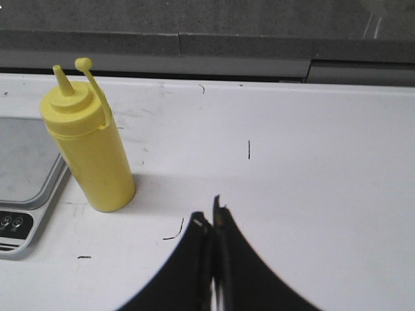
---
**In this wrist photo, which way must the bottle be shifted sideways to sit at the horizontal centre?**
right

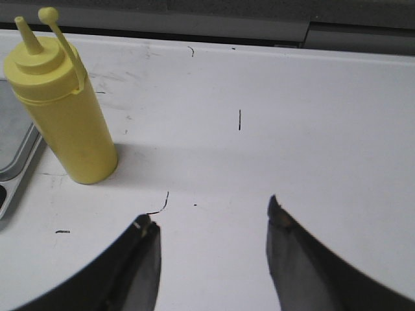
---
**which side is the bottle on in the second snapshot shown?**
left

